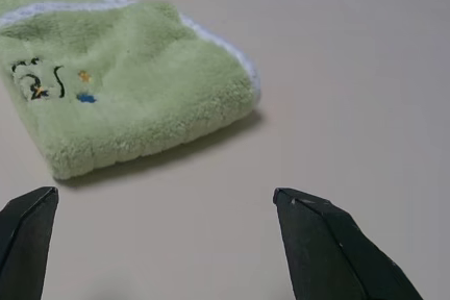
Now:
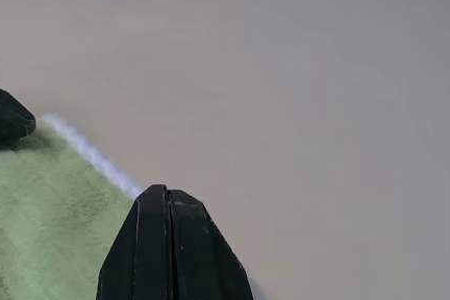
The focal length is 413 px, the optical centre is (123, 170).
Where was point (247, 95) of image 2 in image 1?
[284, 1]
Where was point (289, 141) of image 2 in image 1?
[301, 31]
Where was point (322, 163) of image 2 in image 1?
[319, 47]
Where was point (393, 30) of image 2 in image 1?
out of view
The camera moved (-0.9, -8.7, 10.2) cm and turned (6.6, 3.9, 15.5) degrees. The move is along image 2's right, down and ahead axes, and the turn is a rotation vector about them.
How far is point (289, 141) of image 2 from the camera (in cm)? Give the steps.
Match in image 1: (301, 31)
Lens distortion: small
With the camera's turn undone = (301, 31) rotated by (-6.6, -3.9, -15.5) degrees = (229, 48)
Disparity in y = 48 - 141 = -93 px
Pixels from centre = 48 - 170 = -122 px
Depth = (focal length * move down - pixels from centre * move ahead) / disparity = (413 * (-8.7) - (-122) * 10.2) / (-93) = (-3593.1 - (-1244.4)) / (-93) = -2348.7 / (-93) = 25.3 cm
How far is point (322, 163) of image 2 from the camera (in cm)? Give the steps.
Match in image 1: (319, 47)
Lens distortion: small
With the camera's turn undone = (319, 47) rotated by (-6.6, -3.9, -15.5) degrees = (249, 58)
Disparity in y = 58 - 163 = -105 px
Pixels from centre = 58 - 170 = -112 px
Depth = (focal length * move down - pixels from centre * move ahead) / disparity = (413 * (-8.7) - (-112) * 10.2) / (-105) = (-3593.1 - (-1142.4)) / (-105) = -2450.7 / (-105) = 23.3 cm
